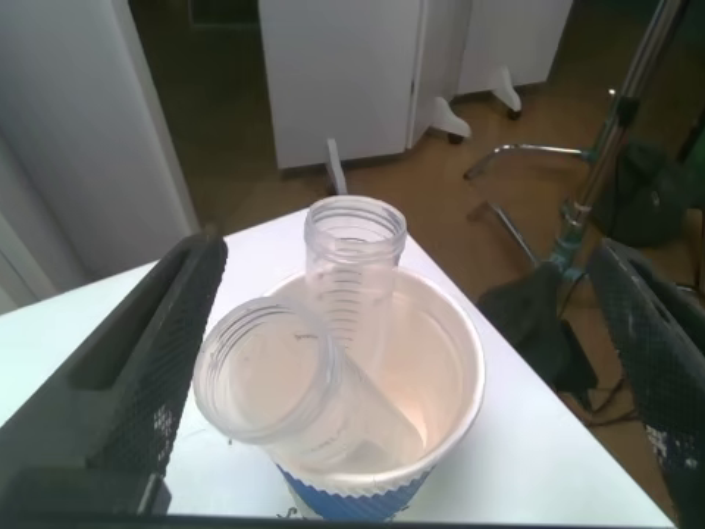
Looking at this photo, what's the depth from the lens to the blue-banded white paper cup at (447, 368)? 0.146 m
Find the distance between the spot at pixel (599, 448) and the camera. 0.212 m
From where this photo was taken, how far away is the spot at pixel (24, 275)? 0.755 m
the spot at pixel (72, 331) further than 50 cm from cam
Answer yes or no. no
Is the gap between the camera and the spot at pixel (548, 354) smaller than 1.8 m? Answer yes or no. yes
